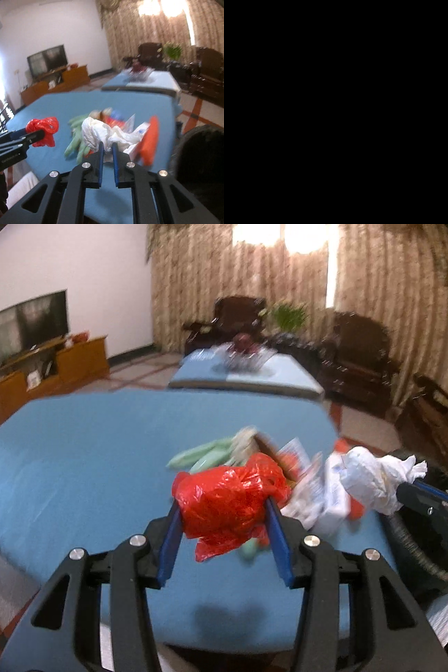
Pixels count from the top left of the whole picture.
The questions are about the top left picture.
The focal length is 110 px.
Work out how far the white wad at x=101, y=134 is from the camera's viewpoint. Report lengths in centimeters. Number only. 12.9
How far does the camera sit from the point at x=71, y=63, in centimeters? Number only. 292.4
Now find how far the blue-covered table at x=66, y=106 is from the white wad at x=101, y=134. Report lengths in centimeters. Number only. 56.1
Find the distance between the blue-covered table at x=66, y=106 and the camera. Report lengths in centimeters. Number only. 61.6
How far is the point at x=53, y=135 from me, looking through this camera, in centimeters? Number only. 39.3
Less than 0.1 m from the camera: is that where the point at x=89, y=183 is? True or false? true
